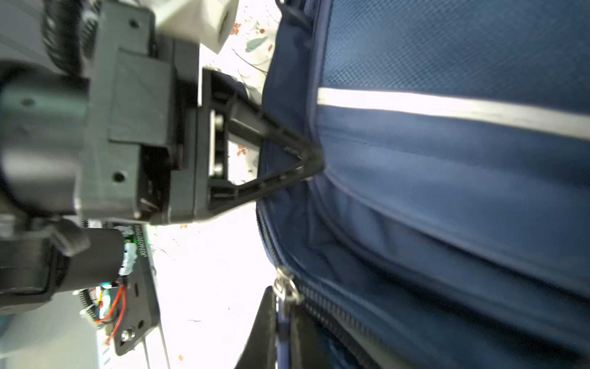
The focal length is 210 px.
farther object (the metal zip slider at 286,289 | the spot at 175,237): the spot at 175,237
